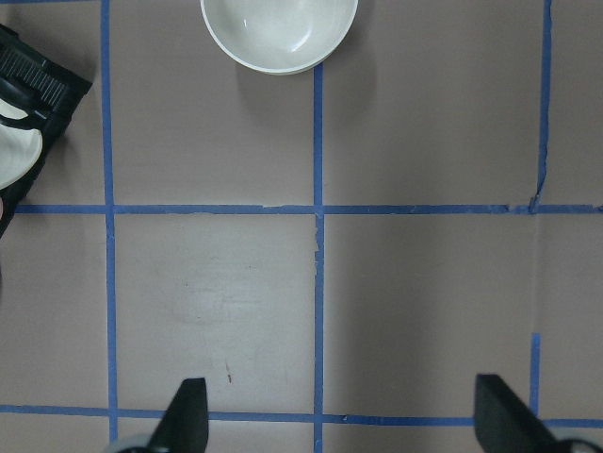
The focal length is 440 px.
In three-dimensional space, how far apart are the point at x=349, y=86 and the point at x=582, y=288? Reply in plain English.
It comes to 13.3 inches.

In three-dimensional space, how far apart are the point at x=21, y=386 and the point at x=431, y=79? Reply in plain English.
It comes to 23.3 inches.

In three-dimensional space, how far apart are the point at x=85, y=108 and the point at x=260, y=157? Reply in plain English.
It comes to 8.2 inches.

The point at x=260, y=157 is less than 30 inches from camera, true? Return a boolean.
true

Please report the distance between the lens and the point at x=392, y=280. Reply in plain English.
Around 19.2 inches.

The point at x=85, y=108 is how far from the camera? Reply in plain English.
Roughly 19.5 inches.

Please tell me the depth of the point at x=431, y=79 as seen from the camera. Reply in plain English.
18.6 inches.

